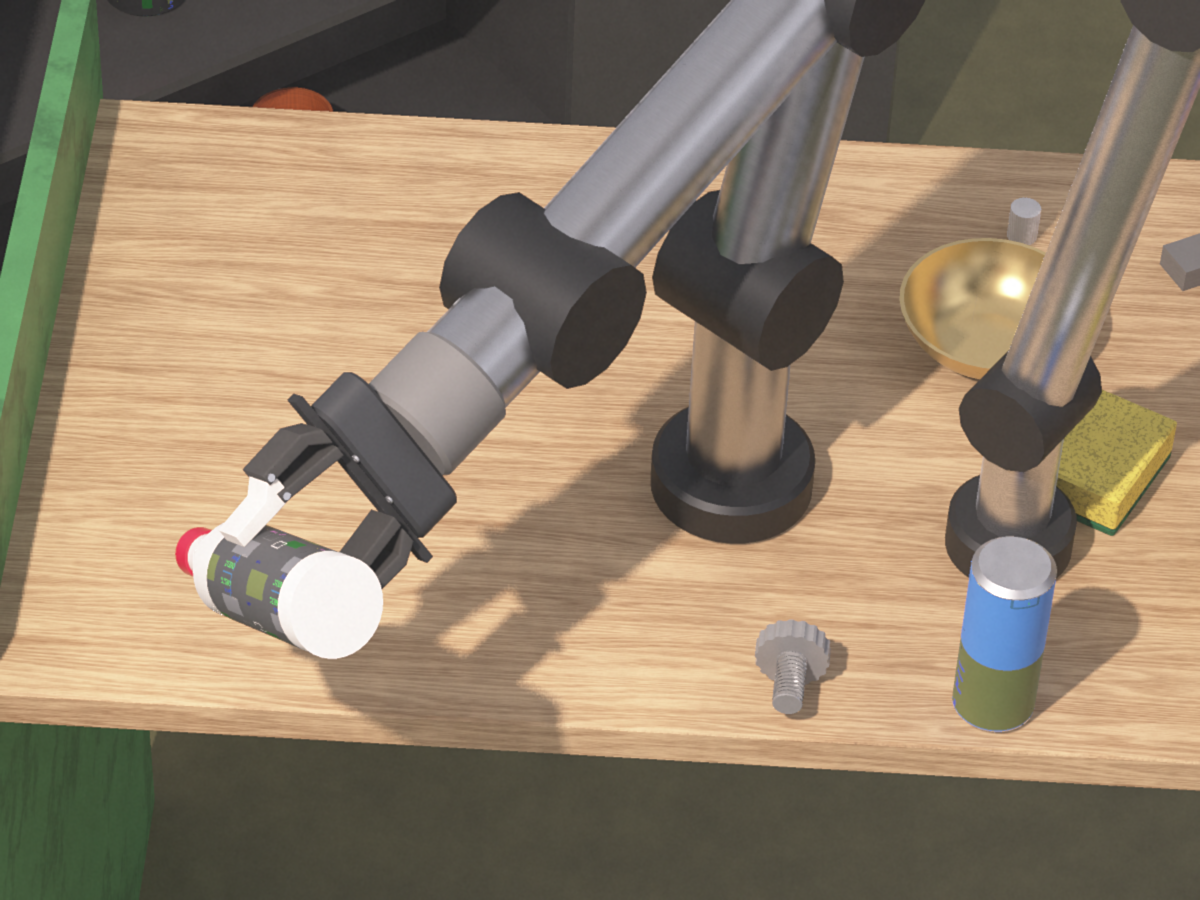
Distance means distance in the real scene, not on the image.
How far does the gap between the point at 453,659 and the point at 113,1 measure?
1429 mm

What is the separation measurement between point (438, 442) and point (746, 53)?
0.995 feet

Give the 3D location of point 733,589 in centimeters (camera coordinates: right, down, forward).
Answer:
(8.8, 9.2, 265.6)

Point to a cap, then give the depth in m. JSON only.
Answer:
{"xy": [1024, 221], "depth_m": 2.880}

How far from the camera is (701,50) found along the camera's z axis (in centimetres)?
241.0

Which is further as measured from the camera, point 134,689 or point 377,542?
point 134,689

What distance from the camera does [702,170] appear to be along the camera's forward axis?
2396 millimetres

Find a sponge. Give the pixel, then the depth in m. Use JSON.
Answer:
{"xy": [1113, 460], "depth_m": 2.701}

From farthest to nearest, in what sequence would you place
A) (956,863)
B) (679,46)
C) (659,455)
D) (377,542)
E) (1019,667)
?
(679,46) → (956,863) → (659,455) → (1019,667) → (377,542)

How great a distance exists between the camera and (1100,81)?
4305 millimetres

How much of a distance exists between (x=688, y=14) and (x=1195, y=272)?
1266 millimetres

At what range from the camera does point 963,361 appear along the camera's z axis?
2.755m

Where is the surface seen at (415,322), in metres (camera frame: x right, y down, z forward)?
(-0.129, -0.089, 2.822)

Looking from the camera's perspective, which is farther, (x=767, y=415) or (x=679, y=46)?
(x=679, y=46)

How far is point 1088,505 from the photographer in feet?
8.832

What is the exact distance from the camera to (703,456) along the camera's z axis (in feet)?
8.742

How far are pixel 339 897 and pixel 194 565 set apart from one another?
4.003ft

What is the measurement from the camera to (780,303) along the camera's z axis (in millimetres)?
2532

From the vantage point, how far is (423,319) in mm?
2825
